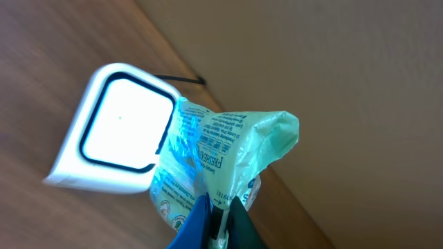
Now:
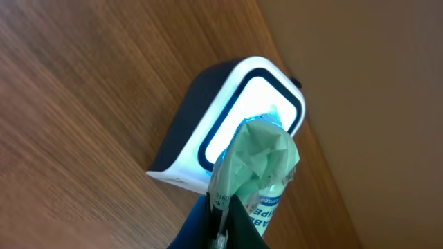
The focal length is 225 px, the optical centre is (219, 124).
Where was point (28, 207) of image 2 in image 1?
out of view
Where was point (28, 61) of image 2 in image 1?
out of view
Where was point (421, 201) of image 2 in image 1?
[327, 160]
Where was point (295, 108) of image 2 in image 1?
[169, 99]
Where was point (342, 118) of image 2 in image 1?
[247, 103]
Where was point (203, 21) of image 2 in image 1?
[91, 40]
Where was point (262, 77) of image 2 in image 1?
[126, 79]
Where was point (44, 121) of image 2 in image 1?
out of view
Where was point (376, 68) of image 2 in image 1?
[250, 55]
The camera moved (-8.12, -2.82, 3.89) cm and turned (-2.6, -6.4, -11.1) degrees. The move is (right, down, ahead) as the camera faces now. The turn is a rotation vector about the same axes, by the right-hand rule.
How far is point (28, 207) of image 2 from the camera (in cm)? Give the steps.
Same point in image 1: out of view, so can't triangulate
Depth ≈ 15.5 cm
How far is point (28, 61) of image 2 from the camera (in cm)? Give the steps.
Same point in image 1: out of view, so can't triangulate
Depth ≈ 15.1 cm
